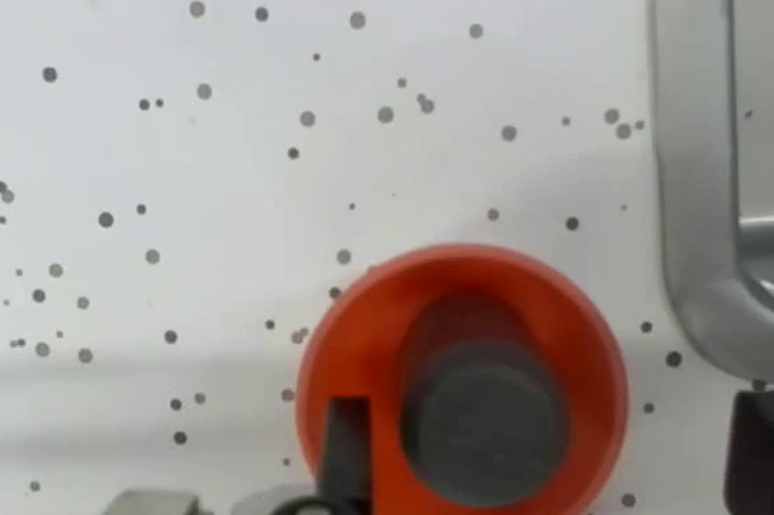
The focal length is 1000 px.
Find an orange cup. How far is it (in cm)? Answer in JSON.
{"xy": [599, 392], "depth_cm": 17.5}
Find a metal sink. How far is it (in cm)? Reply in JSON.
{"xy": [693, 190], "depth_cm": 20.2}
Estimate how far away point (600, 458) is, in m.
0.176
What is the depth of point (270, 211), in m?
0.211
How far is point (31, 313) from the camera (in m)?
0.218
